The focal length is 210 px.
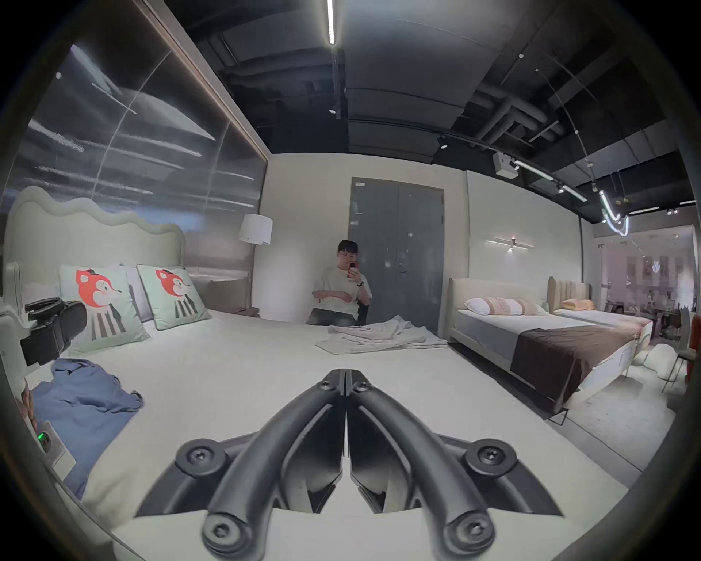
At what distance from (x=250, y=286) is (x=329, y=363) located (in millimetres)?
2454

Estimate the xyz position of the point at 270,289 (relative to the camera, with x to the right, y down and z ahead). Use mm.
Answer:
(-1132, 115, 2790)

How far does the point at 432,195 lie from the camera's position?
9.311 ft

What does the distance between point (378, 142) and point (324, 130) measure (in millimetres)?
1018

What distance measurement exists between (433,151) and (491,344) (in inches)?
104.01

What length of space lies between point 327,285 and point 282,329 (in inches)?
32.66

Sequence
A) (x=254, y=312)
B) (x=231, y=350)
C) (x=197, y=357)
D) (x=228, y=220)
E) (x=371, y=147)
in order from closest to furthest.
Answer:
1. (x=197, y=357)
2. (x=231, y=350)
3. (x=254, y=312)
4. (x=228, y=220)
5. (x=371, y=147)

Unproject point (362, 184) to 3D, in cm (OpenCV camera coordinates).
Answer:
(16.6, -141.3, 282.7)

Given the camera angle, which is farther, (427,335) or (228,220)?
(228,220)

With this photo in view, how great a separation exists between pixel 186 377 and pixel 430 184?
3438 millimetres

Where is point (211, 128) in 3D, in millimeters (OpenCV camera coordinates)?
(-1402, -1545, 1397)

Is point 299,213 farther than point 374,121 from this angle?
Yes

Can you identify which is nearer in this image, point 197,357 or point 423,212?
point 197,357

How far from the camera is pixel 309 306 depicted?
9.224 ft

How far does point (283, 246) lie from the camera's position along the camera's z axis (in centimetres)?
280.4

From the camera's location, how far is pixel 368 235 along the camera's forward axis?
284.4cm

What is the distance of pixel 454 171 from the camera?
2.833 metres

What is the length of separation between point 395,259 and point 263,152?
2563 millimetres

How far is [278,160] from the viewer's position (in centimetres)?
281.8

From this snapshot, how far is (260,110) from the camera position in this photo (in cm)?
264.3

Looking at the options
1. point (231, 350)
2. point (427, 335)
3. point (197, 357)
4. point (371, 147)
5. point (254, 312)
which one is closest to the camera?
point (197, 357)

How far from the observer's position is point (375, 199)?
9.303ft

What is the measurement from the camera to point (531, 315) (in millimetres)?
2190
